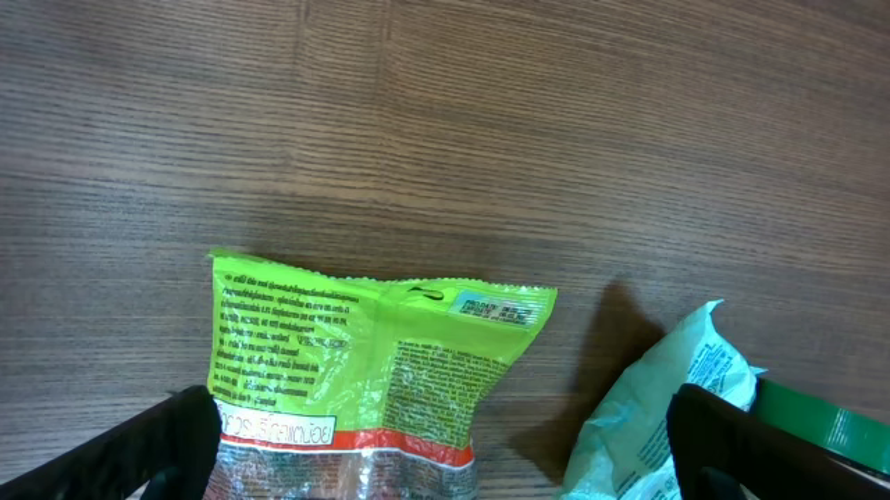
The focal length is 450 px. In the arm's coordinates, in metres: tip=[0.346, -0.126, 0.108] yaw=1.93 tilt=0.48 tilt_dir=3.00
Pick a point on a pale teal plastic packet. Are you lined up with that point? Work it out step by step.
Pale teal plastic packet: pixel (622, 460)
Spot straight below the gripper: (388, 325)
Gap right in the picture ≈ 0.113 m
Gap up in the picture ≈ -0.070 m
Picture right, in the arm's axes = (cos(yaw), sin(yaw)) = (cos(1.93), sin(1.93)) = (-0.352, 0.936)
Picture up, in the arm's axes = (-sin(yaw), cos(yaw)) = (-0.936, -0.352)
Move = gap right × picture right + gap up × picture up = 0.113 × (-0.352, 0.936) + (-0.070) × (-0.936, -0.352) = (0.026, 0.130) m
Goal = tip + move = (0.346, -0.126) + (0.026, 0.130) = (0.372, 0.004) m
Length of the move = √(0.026² + 0.130²) = 0.133 m
Lined up (within 0.02 m)? 0.133 ≥ 0.02, so no
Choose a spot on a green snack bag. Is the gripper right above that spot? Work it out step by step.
Green snack bag: pixel (359, 361)
Spot straight below the gripper: (388, 325)
Gap right in the picture ≈ -0.012 m
Gap up in the picture ≈ -0.014 m
Picture right, in the arm's axes = (cos(yaw), sin(yaw)) = (cos(1.93), sin(1.93)) = (-0.352, 0.936)
Picture up, in the arm's axes = (-sin(yaw), cos(yaw)) = (-0.936, -0.352)
Move = gap right × picture right + gap up × picture up = -0.012 × (-0.352, 0.936) + (-0.014) × (-0.936, -0.352) = (0.017, -0.006) m
Goal = tip + move = (0.346, -0.126) + (0.017, -0.006) = (0.363, -0.132) m
Length of the move = √(0.017² + (-0.006)²) = 0.018 m
Lined up (within 0.02 m)? 0.018 < 0.02, so yes
